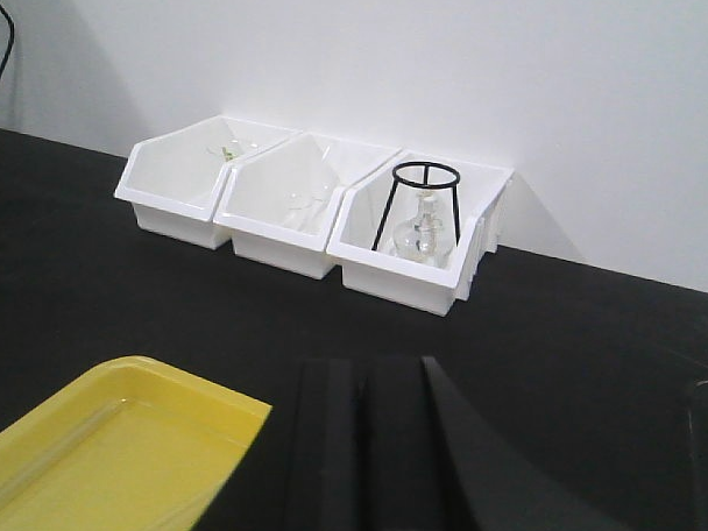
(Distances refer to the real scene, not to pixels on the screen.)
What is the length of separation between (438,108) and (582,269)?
0.946ft

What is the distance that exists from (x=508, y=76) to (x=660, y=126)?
0.611 feet

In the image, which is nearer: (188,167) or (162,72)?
(188,167)

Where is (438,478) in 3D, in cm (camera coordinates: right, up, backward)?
(1.2, -3.1, -8.5)

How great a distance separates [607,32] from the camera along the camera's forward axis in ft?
2.134

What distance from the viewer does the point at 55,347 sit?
58.0 centimetres

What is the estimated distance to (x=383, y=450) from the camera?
0.292 feet

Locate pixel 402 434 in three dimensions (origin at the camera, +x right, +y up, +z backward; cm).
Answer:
(0.8, -2.7, -9.4)

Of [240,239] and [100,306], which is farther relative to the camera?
[240,239]

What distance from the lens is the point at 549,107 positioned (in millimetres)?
712

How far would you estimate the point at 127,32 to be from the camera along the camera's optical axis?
0.944 meters

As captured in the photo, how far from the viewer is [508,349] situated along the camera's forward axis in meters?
0.604

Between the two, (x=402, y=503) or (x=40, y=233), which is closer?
(x=402, y=503)

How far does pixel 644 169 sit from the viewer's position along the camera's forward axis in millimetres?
696

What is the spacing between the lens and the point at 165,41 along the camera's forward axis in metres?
0.920

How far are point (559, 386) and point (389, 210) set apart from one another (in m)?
0.273

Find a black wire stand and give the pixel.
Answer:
(426,185)

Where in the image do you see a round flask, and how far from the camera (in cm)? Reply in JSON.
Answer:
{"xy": [417, 231], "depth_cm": 70.8}

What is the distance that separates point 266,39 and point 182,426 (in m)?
0.585
